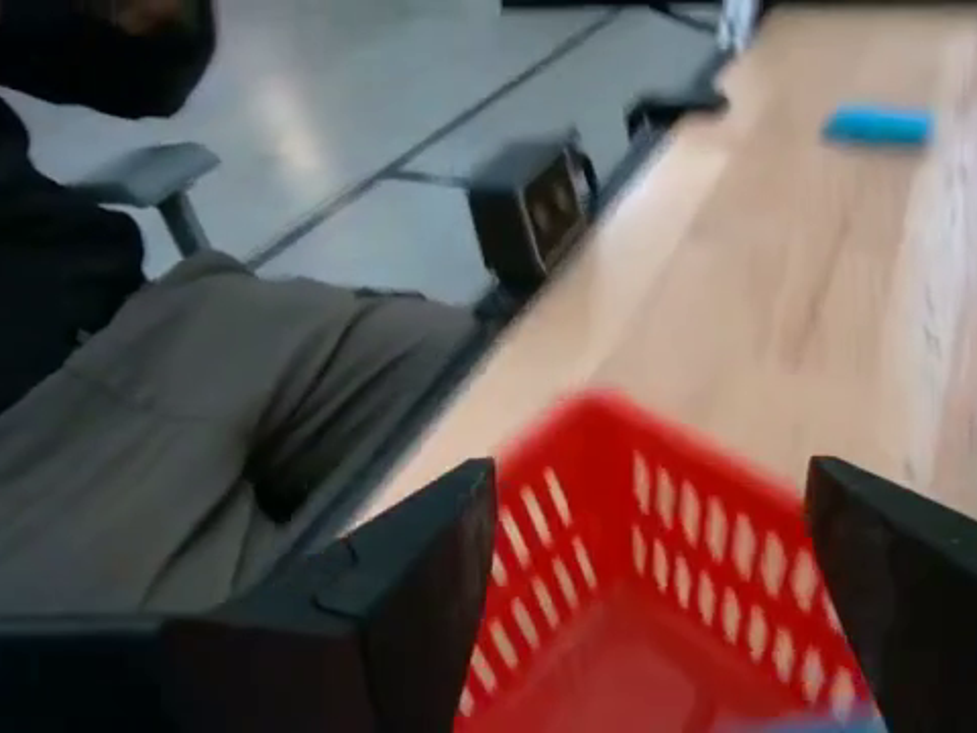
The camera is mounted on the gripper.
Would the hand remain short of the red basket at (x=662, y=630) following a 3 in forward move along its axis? no
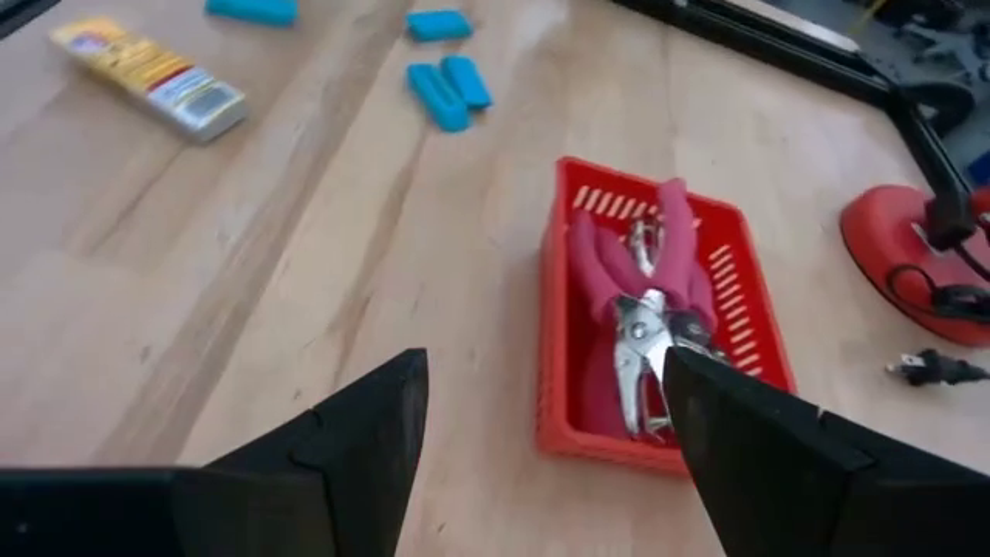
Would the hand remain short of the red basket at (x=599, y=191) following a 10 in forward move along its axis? no
